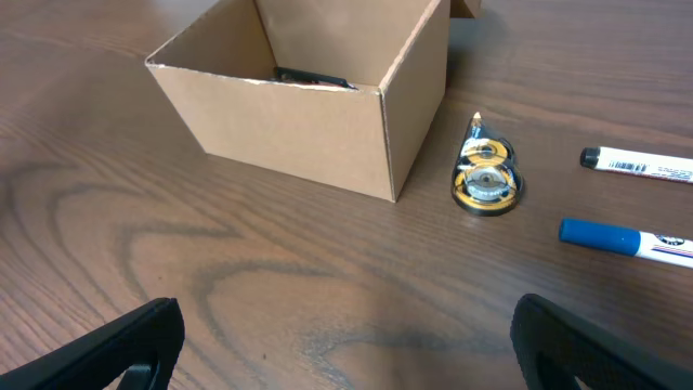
So is the black cap at pixel (x=590, y=152) left of the fingers, or right of them? Answer in a sentence.
Answer:
With the gripper as reference, the black cap at pixel (x=590, y=152) sits to the right.
Determine the axial distance between the fingertips and the blue-capped whiteboard marker at pixel (x=626, y=242). (in cm) Answer in a sentence.
Answer:
Ignoring sideways offset, the blue-capped whiteboard marker at pixel (x=626, y=242) is ahead of the fingertips along the tool axis by 10.0 cm.
The blue cap at pixel (x=604, y=237): nearer than 10 cm to the end effector's fingertips?
Answer:
no
What's the forward offset of the black cap at pixel (x=590, y=152) from the fingertips along the tool axis in cm? Answer in a sentence.
Answer:
For the fingertips to be even with the black cap at pixel (x=590, y=152), the arm must advance 16.2 cm.
Looking down from my wrist, is the blue-capped whiteboard marker at pixel (x=626, y=242) off to my left?
Answer:
no
